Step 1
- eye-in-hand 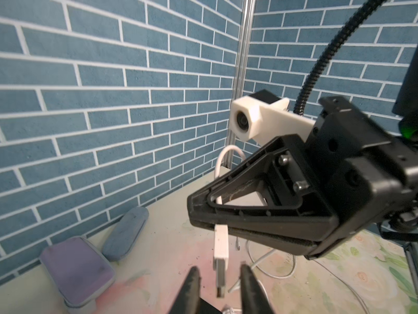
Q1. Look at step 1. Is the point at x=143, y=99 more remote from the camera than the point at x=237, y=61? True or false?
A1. False.

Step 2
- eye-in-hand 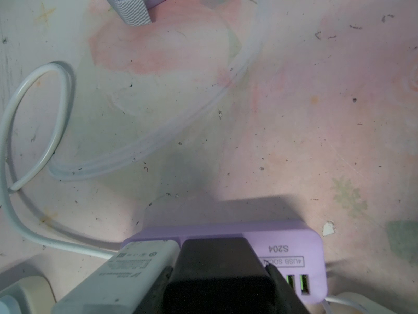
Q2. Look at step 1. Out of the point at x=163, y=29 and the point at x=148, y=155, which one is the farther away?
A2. The point at x=148, y=155 is further away.

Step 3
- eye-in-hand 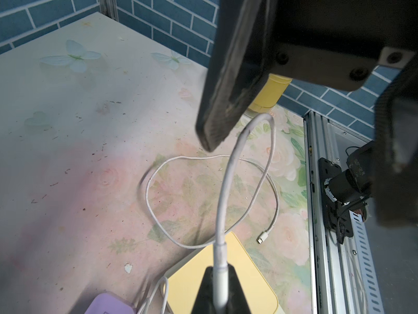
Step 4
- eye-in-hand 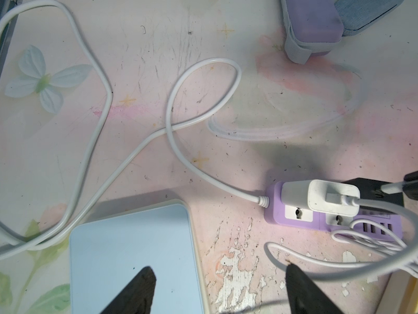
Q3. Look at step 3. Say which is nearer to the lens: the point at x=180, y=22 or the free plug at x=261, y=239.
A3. It looks like the free plug at x=261, y=239 is nearer.

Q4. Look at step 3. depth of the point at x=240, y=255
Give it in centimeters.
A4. That's 25.5 centimeters.

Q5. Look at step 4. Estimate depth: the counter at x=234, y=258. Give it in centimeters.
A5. Estimated at 21.0 centimeters.

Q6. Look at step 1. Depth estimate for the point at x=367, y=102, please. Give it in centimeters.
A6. The point at x=367, y=102 sits about 52.3 centimeters away.

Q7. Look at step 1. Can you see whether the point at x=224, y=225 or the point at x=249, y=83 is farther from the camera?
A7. My answer is the point at x=249, y=83.

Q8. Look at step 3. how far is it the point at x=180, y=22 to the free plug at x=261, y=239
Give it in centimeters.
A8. Estimated: 60.0 centimeters.

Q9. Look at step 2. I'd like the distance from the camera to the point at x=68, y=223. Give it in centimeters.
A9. Depth: 19.0 centimeters.

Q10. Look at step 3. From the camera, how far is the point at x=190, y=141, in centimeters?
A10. The point at x=190, y=141 sits about 38.6 centimeters away.

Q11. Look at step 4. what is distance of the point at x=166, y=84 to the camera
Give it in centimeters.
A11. Roughly 27.7 centimeters.

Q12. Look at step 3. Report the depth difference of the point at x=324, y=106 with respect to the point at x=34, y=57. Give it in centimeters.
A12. The gap is 17.5 centimeters.

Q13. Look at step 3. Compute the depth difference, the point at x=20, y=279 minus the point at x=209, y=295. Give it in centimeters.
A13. It's 14.3 centimeters deeper.

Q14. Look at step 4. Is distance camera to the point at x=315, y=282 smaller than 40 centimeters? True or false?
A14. True.

